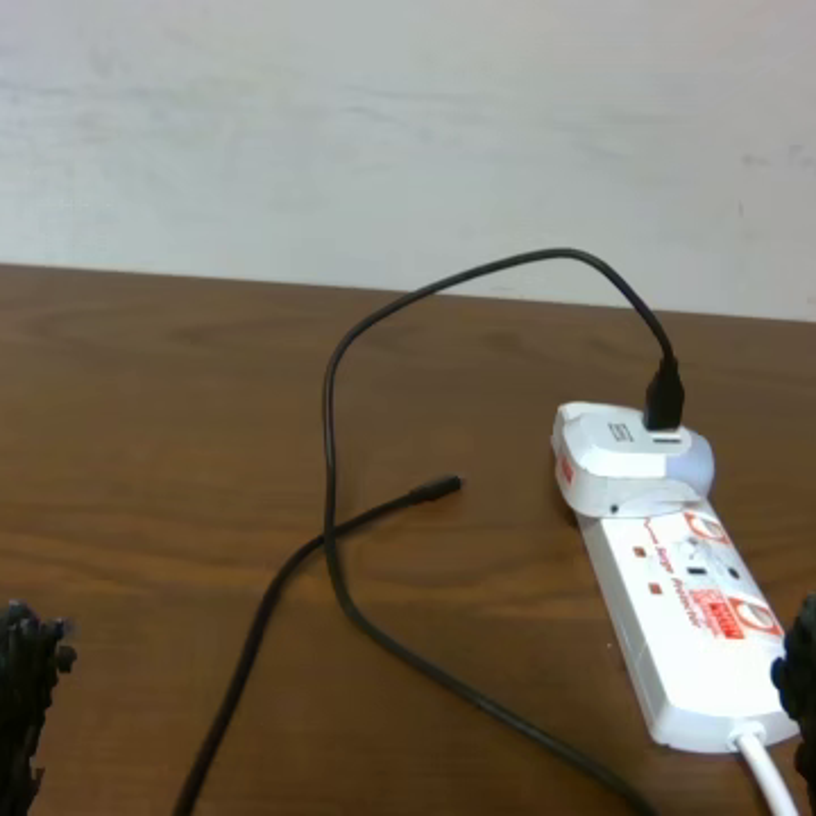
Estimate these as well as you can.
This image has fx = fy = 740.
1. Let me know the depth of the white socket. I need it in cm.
~30.5 centimetres.
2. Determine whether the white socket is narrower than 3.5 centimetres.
No.
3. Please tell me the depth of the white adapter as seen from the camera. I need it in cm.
~34.5 centimetres.
